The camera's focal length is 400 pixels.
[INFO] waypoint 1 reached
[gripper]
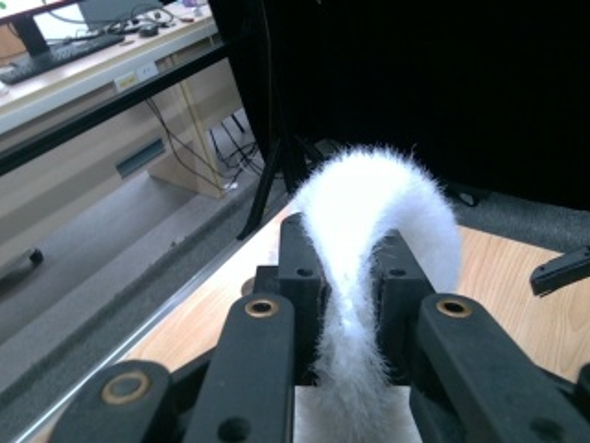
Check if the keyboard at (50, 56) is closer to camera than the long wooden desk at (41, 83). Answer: No
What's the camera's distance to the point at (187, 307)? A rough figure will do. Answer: It's roughly 0.6 m from the lens.
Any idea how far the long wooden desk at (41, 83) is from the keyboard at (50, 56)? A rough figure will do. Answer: The distance is about 0.3 m.
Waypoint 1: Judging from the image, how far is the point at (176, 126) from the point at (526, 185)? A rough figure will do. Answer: Straight line: 1.3 m.
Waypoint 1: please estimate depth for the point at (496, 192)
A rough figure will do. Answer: The camera is 1.5 m from the point at (496, 192).
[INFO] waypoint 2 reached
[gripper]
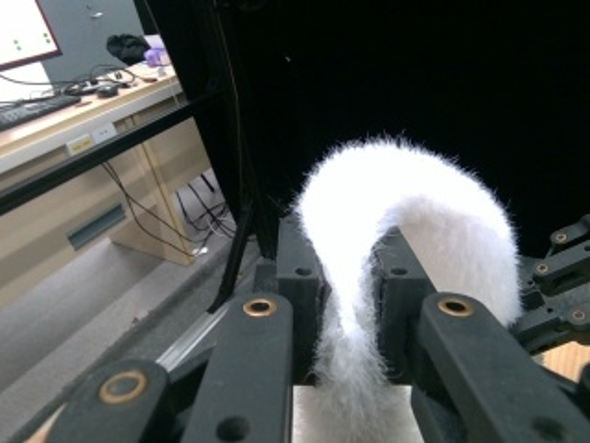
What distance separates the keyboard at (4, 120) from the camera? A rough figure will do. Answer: It's 1.3 m away.
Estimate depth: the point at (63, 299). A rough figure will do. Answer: Somewhere near 1.6 m.
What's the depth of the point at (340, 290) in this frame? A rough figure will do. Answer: Its depth is about 0.1 m.
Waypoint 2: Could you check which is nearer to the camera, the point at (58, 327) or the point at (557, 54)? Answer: That's the point at (557, 54).
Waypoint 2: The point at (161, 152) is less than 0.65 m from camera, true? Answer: No
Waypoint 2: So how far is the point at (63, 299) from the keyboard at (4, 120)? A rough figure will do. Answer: About 0.8 m, straight-line.
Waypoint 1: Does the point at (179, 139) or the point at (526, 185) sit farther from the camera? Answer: The point at (179, 139), by depth.
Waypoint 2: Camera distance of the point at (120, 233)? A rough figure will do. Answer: It's 1.8 m away.
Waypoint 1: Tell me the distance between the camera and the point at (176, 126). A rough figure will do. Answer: Roughly 1.6 m.
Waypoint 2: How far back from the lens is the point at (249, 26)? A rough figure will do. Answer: The point at (249, 26) sits about 1.3 m away.
